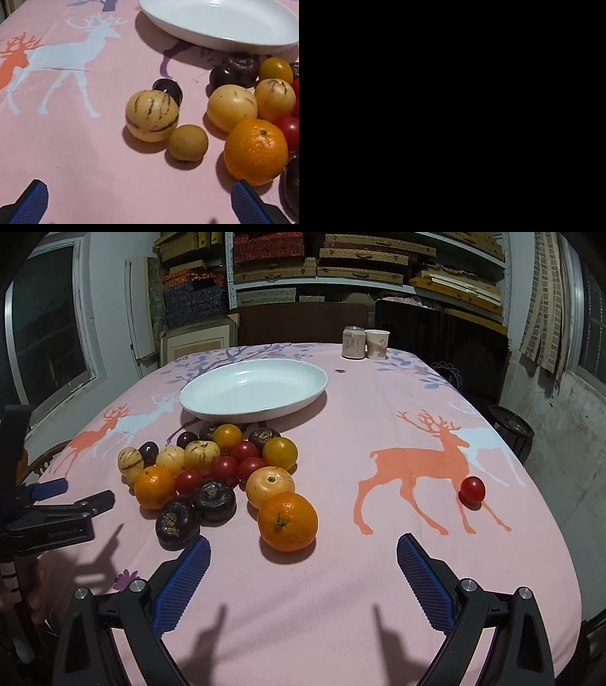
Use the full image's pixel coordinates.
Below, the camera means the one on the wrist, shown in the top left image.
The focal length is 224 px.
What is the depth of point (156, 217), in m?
0.14
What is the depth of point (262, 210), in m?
0.08
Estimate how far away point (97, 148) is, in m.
0.17
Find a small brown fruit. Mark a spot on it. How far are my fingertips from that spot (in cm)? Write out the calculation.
Where the fingertips would meet: at (138, 178), depth ≈ 13.1 cm
Small brown fruit: at (187, 143), depth ≈ 15.2 cm
Forward = object depth - fingertip depth = 15.2 - 13.1 = 2.1 cm
Right of the fingertips ≈ 3.4 cm
Down from the fingertips ≈ -1.9 cm
Straight-line distance = sqrt(forward^2 + right^2 + down^2) = sqrt(2.1^2 + 3.4^2 + (-1.9)^2) = 4.4 cm
